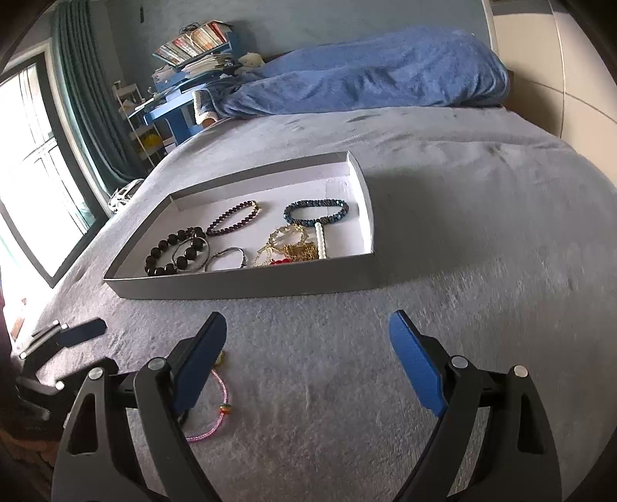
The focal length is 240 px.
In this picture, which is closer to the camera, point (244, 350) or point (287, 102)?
point (244, 350)

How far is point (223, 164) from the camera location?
0.496 metres

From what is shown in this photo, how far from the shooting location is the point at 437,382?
0.199ft

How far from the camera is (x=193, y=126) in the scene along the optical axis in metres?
1.646

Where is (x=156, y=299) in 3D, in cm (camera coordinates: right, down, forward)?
(-15.4, 4.8, 20.8)

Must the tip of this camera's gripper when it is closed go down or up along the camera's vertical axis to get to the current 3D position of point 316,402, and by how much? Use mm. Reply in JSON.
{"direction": "down", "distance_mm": 50}

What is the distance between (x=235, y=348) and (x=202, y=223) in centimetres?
20.6

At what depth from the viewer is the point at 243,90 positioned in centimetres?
86.4

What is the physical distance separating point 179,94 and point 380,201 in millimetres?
1622

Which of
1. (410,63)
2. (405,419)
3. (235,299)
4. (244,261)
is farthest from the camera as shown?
(410,63)

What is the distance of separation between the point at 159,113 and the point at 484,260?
6.288 ft

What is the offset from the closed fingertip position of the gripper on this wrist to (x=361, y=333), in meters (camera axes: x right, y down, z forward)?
(0.035, 0.015, 0.016)

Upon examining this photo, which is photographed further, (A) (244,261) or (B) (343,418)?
(A) (244,261)

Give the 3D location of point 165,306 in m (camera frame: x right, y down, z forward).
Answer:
(-0.138, 0.052, 0.201)

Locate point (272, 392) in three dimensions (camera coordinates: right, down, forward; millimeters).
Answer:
(-20, 85, 127)

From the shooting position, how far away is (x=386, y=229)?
21.3 cm

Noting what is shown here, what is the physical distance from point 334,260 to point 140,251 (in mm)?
273

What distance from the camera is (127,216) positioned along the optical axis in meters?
0.411

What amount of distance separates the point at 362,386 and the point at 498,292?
0.401 ft

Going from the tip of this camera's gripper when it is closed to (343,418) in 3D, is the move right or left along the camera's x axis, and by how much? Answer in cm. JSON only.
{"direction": "right", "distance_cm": 2.0}

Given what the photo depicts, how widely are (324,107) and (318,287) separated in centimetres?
87.5

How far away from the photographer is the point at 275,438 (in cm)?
10.4

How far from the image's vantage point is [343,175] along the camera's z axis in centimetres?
29.9

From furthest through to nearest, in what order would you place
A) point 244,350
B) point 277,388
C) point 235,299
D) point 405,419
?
point 235,299 > point 244,350 > point 277,388 > point 405,419

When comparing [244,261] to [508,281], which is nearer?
[508,281]

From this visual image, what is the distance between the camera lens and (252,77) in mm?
990

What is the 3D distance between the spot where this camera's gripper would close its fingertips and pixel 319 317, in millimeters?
34
